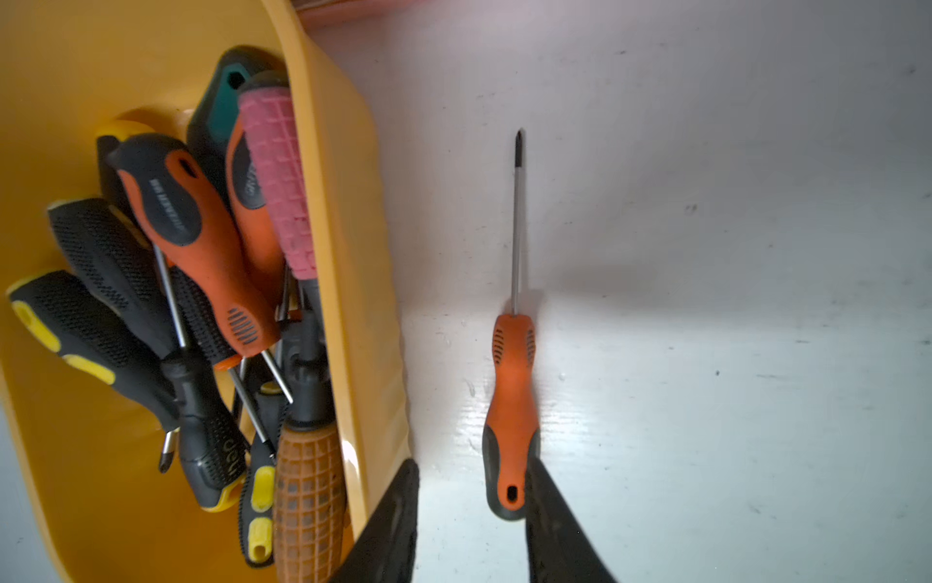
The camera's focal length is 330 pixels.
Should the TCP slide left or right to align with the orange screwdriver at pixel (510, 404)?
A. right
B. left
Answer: A. right
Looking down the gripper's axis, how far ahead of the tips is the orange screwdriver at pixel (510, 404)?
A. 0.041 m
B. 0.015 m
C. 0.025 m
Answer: A. 0.041 m
